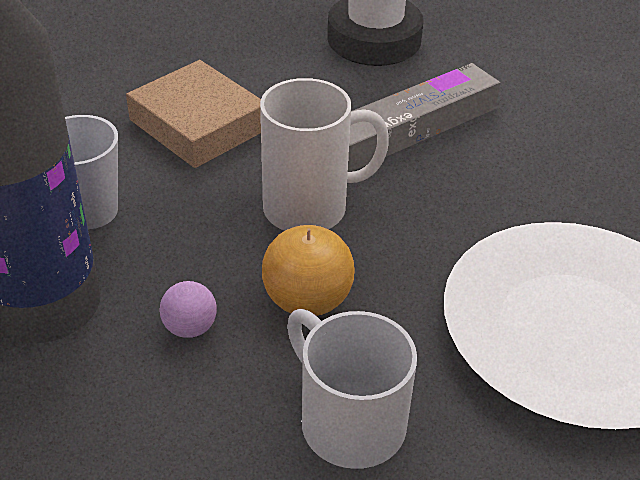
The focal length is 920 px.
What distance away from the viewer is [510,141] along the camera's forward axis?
0.90 m

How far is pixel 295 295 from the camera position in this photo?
0.69 m

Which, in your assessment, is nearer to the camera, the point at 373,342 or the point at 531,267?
the point at 373,342

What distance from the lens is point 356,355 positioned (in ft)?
2.16

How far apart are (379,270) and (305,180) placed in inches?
3.80

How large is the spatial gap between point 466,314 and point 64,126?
32.8 cm

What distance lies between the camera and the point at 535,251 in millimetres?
770

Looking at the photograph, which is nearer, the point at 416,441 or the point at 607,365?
the point at 416,441

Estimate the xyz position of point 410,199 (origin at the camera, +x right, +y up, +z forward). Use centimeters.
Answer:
(8.2, 3.7, 83.4)

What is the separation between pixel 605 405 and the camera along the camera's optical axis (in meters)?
0.66

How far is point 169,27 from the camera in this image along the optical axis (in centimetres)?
104.0

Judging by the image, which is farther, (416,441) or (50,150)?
(416,441)

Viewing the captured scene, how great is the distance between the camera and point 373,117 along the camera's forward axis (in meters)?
0.77

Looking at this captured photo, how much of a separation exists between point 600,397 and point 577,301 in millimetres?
97

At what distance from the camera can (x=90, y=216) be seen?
78.4 cm

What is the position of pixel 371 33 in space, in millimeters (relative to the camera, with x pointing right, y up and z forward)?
(54, 217, 974)

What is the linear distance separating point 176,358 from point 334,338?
13.2 cm
